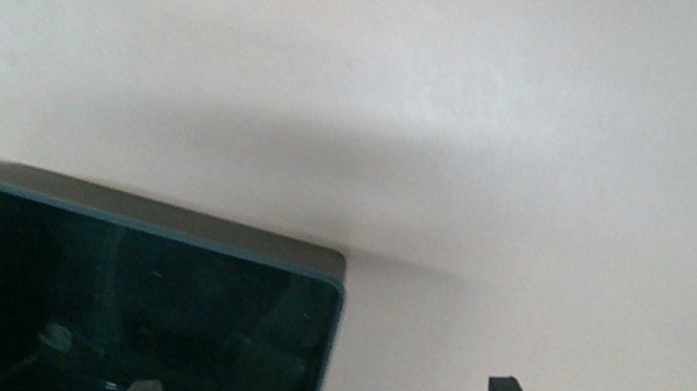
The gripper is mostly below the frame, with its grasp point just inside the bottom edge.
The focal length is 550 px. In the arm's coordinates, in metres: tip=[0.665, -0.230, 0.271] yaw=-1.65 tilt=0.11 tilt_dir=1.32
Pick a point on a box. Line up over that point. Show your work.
Box: pixel (57, 290)
Going straight down, the gripper lands at: (383, 227)
Offset right in the picture ≈ -0.282 m
Offset up in the picture ≈ -0.057 m
Picture right, in the arm's axes = (cos(yaw), sin(yaw)) = (cos(-1.65), sin(-1.65)) = (-0.079, -0.997)
Picture up, in the arm's axes = (-sin(yaw), cos(yaw)) = (0.997, -0.079)
Move = offset right · picture right + offset up · picture up = -0.282 · (-0.079, -0.997) + (-0.057) · (0.997, -0.079) = (-0.035, 0.286) m
Goal = tip + move = (0.665, -0.230) + (-0.035, 0.286) = (0.630, 0.056) m
Distance to move = √((-0.035)² + 0.286²) = 0.288 m
Already lined up (within 0.02 m)? 0.288 ≥ 0.02, so no
